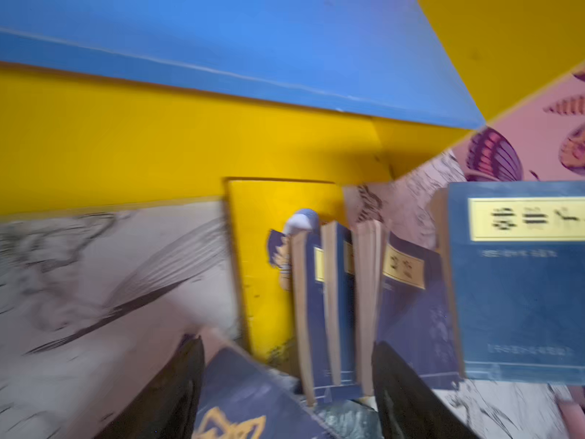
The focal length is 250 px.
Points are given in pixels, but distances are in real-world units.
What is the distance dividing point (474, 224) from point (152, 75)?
0.214m

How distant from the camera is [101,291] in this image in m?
0.178

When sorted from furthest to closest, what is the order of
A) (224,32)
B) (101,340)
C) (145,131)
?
(145,131), (101,340), (224,32)

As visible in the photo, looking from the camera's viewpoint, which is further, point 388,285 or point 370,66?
point 388,285

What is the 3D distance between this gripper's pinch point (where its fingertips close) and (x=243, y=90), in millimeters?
120

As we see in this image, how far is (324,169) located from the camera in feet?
1.063

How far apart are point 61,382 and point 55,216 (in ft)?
0.348

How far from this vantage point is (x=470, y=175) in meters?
0.615

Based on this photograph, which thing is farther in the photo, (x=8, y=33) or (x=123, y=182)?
(x=123, y=182)

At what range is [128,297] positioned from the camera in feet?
0.604

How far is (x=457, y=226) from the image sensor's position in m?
0.181

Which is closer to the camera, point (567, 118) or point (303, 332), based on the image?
point (303, 332)

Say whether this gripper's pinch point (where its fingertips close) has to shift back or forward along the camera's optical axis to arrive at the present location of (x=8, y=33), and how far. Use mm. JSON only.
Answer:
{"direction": "back", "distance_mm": 20}

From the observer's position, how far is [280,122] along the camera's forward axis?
0.316m

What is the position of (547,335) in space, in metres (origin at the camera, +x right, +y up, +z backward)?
(0.164, -0.069, -0.163)

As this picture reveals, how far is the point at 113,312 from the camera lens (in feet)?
0.579

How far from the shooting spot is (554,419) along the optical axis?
0.402 m

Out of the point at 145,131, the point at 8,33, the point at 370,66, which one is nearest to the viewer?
the point at 8,33

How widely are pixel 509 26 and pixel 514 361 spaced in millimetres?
320

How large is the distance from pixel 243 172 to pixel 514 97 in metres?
0.313

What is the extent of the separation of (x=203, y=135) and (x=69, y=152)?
11.0cm

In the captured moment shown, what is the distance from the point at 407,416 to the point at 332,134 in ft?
1.105

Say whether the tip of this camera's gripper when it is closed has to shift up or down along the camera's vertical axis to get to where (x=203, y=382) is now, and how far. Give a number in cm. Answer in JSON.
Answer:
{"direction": "down", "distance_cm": 3.3}

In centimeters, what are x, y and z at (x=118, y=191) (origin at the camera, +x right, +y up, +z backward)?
(-14.1, 2.1, -19.4)

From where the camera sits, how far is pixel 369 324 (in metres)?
0.210

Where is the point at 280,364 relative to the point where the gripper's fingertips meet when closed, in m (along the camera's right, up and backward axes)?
(-0.008, -0.065, -0.114)

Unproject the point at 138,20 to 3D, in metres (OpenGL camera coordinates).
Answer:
(-0.065, 0.079, -0.100)
